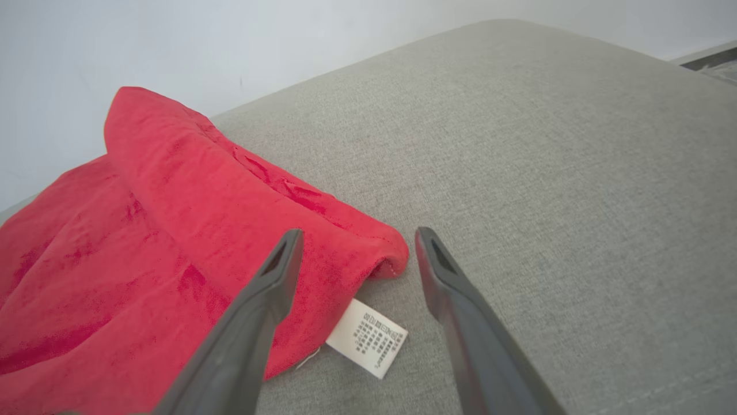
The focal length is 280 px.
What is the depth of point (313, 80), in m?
0.401
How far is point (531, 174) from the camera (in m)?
0.181
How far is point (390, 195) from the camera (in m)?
0.197
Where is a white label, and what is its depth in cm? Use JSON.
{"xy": [367, 337], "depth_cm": 13.7}
